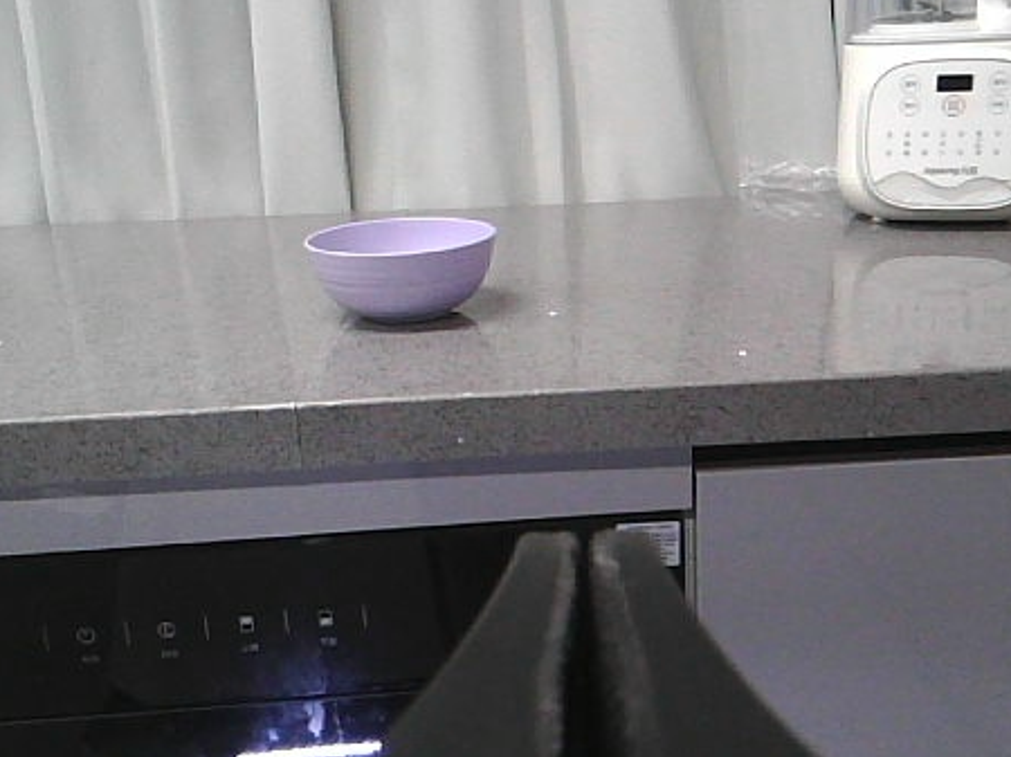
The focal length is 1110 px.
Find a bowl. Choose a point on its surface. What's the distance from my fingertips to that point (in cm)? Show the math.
Where the fingertips would meet: at (587, 613), depth ≈ 12.0 cm
Bowl: at (403, 266), depth ≈ 72.2 cm
Forward = object depth - fingertip depth = 72.2 - 12.0 = 60.2 cm
Right of the fingertips ≈ -11.9 cm
Down from the fingertips ≈ -7.5 cm
Total distance = √(forward² + right² + down²) = √(60.2² + (-11.9)² + (-7.5)²) = 61.8 cm
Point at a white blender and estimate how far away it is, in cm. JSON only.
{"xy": [953, 32], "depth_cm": 97.4}
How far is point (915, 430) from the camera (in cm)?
64.3
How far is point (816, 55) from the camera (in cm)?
121.6
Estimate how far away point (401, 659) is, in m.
0.689
